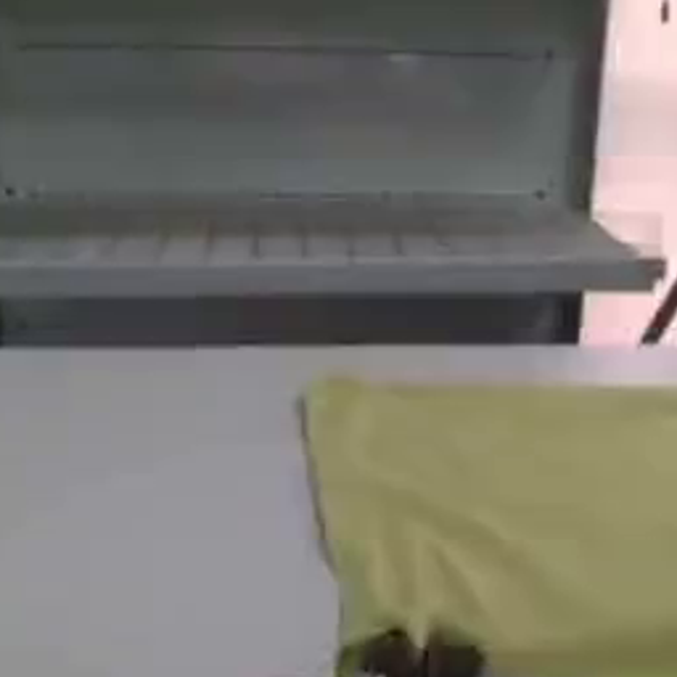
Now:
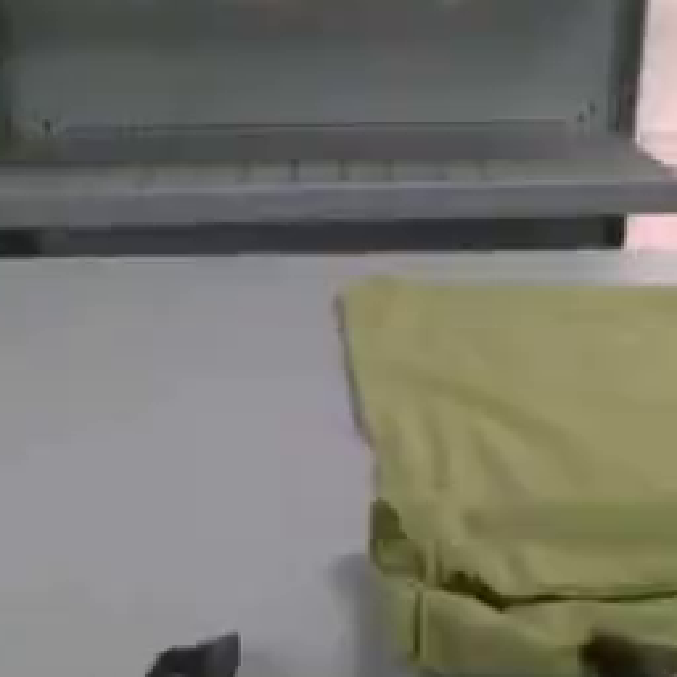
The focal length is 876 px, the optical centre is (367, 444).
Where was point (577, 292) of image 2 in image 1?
[538, 391]
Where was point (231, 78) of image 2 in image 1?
[195, 147]
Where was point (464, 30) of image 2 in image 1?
[425, 106]
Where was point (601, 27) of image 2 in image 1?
[558, 107]
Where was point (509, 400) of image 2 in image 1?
[470, 515]
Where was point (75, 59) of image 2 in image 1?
[38, 125]
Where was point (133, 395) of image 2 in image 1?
[88, 506]
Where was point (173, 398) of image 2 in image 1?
[129, 510]
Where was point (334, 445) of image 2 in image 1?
[294, 567]
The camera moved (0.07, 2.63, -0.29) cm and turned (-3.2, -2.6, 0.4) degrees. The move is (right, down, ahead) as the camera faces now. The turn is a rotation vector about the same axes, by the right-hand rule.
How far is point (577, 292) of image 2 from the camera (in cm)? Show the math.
Match in image 1: (538, 391)
Lens distortion: small
Without the rotation = (538, 391) rotated by (3.2, 2.6, -0.4) degrees = (580, 340)
Shift in y = 340 − 292 = 48 px
Pixels from centre = 340 − 444 = -104 px
Depth = (focal length × move down − pixels from centre × move ahead) ÷ shift = (876 × 2.63 − (-104) × (-0.29)) ÷ 48 = (2303.88 − 30.16) ÷ 48 = 2273.72 ÷ 48 = 47.4 cm
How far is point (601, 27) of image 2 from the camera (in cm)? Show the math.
Match in image 1: (558, 107)
Lens distortion: small
Without the rotation = (558, 107) rotated by (3.2, 2.6, -0.4) degrees = (603, 44)
Shift in y = 44 − 27 = 17 px
Pixels from centre = 44 − 444 = -400 px
Depth = (focal length × move down − pixels from centre × move ahead) ÷ shift = (876 × 2.63 − (-400) × (-0.29)) ÷ 17 = (2303.88 − 116) ÷ 17 = 2187.88 ÷ 17 = 128.7 cm
